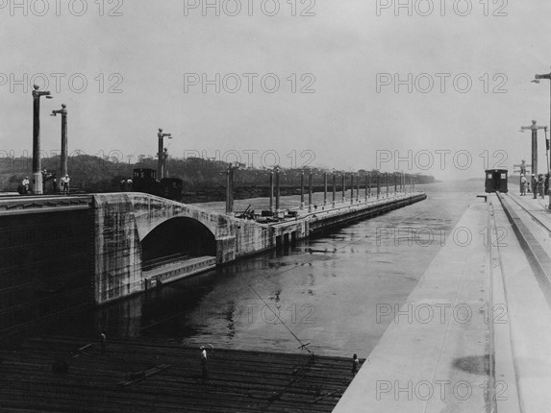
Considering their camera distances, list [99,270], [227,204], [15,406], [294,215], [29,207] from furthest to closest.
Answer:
[294,215], [227,204], [99,270], [29,207], [15,406]

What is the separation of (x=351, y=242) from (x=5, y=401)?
45.3 meters

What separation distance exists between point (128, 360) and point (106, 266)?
31.2 feet

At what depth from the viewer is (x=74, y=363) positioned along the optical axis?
18997mm

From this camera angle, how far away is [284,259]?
4578 centimetres

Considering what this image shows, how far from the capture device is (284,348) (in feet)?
69.2

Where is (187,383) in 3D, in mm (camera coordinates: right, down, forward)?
(-2626, 5268, 16542)

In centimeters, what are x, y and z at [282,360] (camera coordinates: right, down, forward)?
(23, 519, 1873)

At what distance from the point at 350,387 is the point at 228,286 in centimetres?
2723

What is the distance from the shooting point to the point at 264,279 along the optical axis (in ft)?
123

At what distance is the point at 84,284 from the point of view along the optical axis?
26.6 m

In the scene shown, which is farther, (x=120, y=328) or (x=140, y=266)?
(x=140, y=266)

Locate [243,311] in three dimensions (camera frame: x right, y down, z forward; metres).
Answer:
(-1.62, 5.39, 28.51)

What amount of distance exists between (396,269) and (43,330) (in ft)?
82.9

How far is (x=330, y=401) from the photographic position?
14.9 metres

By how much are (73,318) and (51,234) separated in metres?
4.02

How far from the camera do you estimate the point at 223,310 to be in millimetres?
28761

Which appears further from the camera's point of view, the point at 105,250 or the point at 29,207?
the point at 105,250

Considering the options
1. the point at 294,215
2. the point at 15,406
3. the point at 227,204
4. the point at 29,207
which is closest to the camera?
the point at 15,406

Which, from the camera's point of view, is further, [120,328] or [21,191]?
[21,191]

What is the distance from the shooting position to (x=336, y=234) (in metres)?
65.9

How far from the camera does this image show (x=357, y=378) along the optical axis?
27.2 ft

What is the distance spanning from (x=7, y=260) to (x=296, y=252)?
31.1 m
